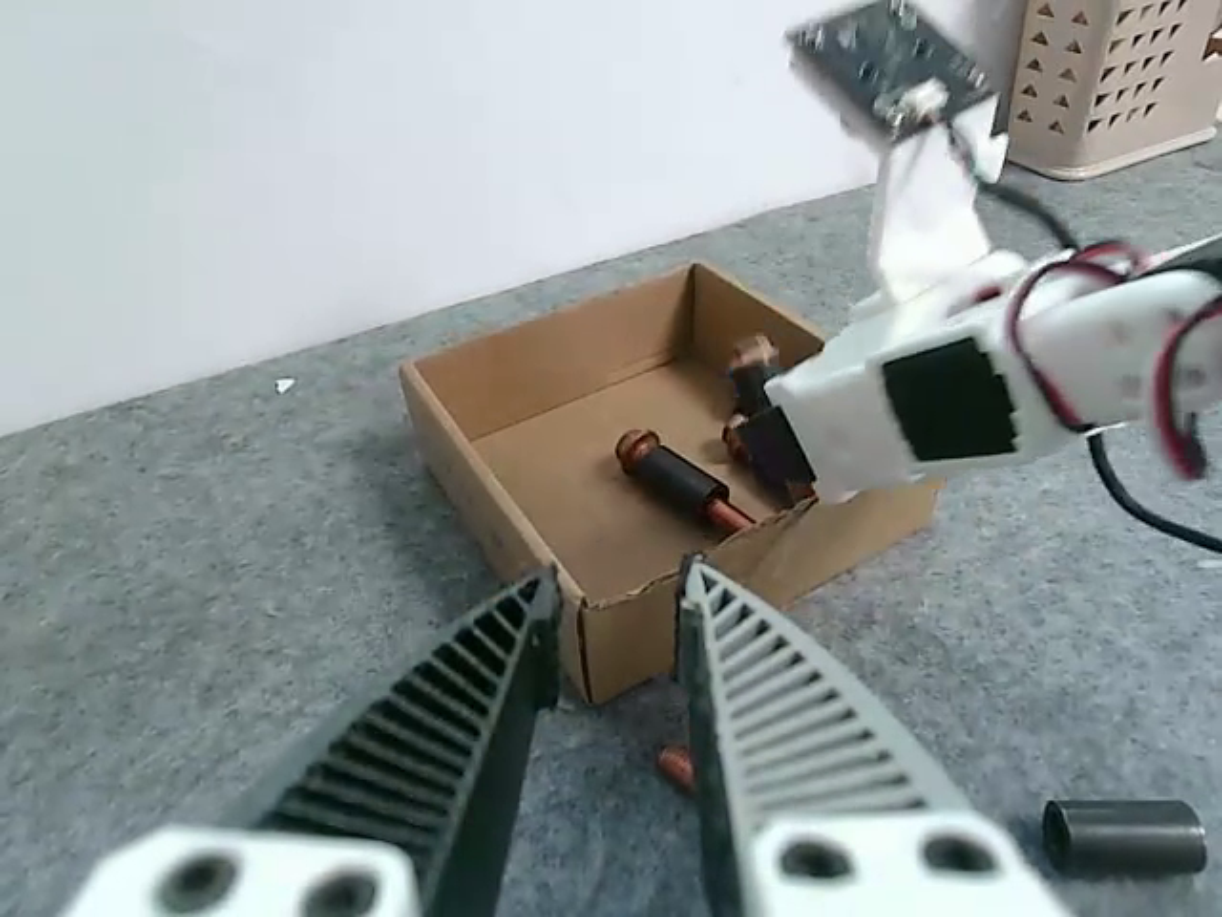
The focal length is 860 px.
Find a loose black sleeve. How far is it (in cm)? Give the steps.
Position in the image: (1127, 833)
Opposite edges: (1125, 801), (1125, 875)
Apparent size = 875 - 801 = 74 px
Real size ≈ 1.9 cm
Distance from the camera = focal length · real size / apparent size = 860 · 1.9 / 74 = 22.1 cm
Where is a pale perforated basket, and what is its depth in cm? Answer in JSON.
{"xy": [1119, 79], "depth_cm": 53.6}
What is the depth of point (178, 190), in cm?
40.7
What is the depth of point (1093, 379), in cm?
16.3
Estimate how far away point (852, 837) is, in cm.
7.8
